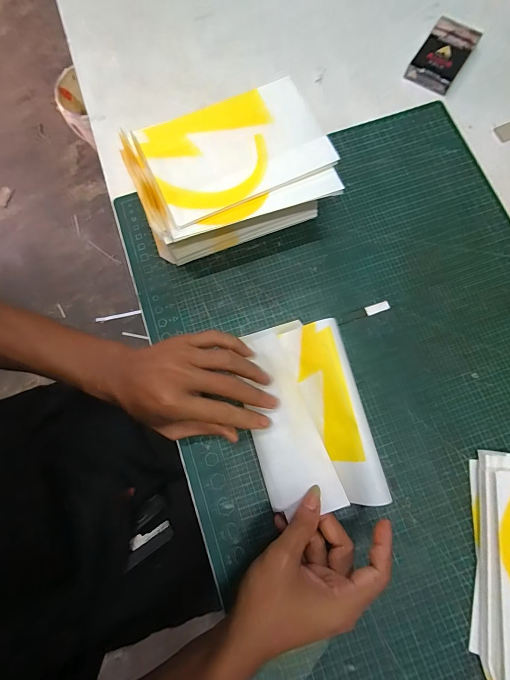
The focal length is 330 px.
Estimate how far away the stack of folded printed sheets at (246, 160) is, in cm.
37.0
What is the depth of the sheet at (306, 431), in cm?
31.9
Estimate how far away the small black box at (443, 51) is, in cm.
43.5
